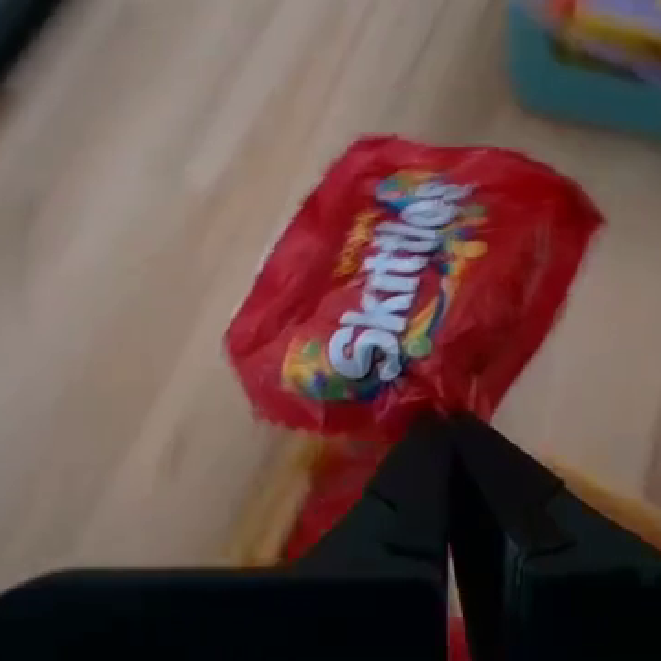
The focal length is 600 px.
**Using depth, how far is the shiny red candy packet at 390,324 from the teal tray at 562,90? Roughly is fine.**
21 cm

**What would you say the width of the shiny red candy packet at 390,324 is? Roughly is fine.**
6 cm

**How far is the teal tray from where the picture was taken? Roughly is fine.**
27 cm

